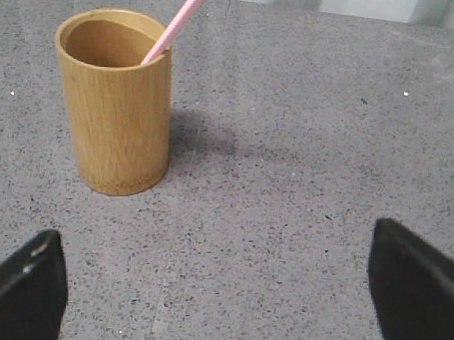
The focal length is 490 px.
**Need the yellow-brown bamboo cylinder's length.**
14.7 cm.

**In the real world, how wide is the yellow-brown bamboo cylinder?**
7.5 cm.

